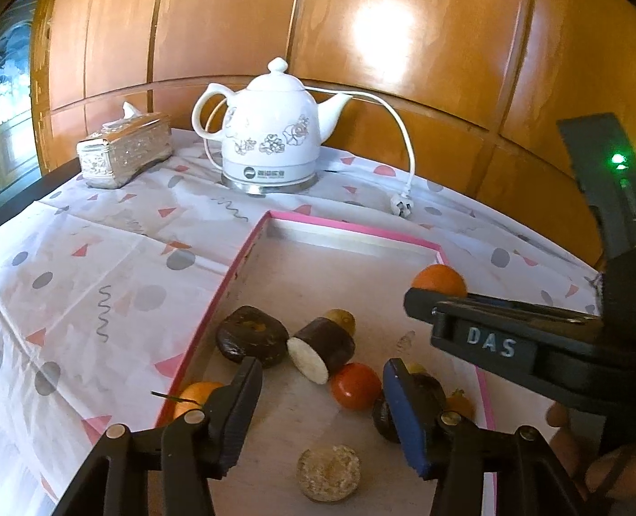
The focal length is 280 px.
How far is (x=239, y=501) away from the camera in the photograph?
0.327 feet

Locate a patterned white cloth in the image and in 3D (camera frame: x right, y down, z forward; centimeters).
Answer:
(96, 263), at (-24.0, -0.2, 23.2)

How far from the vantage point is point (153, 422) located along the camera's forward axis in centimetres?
12.7

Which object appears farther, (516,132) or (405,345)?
(516,132)

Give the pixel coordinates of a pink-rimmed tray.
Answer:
(350, 229)

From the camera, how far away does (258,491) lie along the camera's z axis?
106 millimetres

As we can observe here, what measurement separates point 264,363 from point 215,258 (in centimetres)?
14.1

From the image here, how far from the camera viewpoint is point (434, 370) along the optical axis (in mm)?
186

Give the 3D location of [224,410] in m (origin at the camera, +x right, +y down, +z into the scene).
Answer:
(-0.030, 0.047, 0.074)

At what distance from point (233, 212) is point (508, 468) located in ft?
1.085

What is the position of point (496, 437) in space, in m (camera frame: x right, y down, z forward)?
(0.057, 0.055, 0.060)

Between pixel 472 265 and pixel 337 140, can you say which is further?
pixel 337 140

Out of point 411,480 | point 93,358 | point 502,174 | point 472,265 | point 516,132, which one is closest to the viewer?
point 411,480

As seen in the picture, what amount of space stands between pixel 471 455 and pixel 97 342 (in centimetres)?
24.3

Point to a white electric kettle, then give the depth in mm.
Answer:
[272, 132], 334 mm

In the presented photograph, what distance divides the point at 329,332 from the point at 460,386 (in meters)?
0.111

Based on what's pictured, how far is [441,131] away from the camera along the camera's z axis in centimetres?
42.2

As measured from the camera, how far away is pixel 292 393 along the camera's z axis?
0.160 meters

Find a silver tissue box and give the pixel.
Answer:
(124, 148)

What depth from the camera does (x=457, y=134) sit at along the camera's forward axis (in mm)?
415

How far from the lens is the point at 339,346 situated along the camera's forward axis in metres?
0.157

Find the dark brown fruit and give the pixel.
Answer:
[433, 389]

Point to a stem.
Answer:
(173,398)
